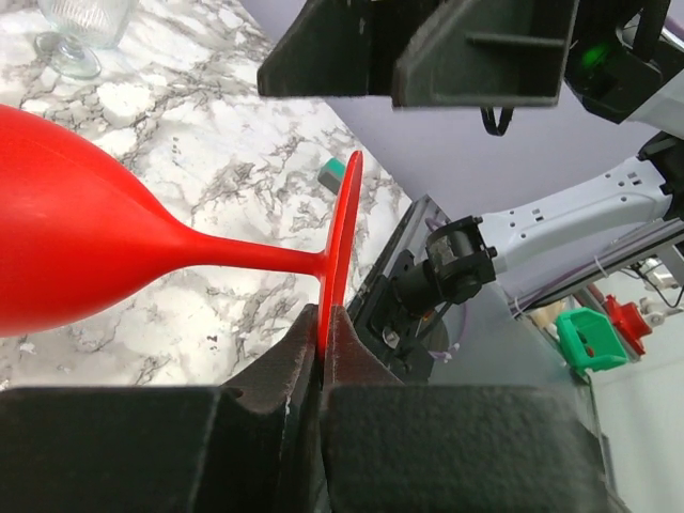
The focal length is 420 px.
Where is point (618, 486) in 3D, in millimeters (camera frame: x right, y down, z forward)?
(1423, 1174, 2161)

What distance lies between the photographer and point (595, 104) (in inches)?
11.08

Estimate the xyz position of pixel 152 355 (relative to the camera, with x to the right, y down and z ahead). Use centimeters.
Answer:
(-15.1, 7.3, 32.5)

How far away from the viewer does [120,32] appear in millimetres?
388

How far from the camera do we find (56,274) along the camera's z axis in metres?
0.120

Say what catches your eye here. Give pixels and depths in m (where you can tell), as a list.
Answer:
- bowl [86, 251]: 0.121 m
- clear ribbed glass [80, 32]

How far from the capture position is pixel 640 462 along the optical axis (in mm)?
2179

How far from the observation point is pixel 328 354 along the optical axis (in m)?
0.099

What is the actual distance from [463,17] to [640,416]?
9.595 feet

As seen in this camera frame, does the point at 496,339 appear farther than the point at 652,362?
No

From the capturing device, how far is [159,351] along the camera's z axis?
33.0cm

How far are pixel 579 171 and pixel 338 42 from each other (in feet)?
2.116

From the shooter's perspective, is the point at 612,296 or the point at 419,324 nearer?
the point at 419,324

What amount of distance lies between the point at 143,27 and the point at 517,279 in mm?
752

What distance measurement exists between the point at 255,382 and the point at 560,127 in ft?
2.471

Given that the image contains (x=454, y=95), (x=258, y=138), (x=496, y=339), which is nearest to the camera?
(x=454, y=95)

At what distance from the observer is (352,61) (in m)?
0.226

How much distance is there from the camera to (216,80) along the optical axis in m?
0.565
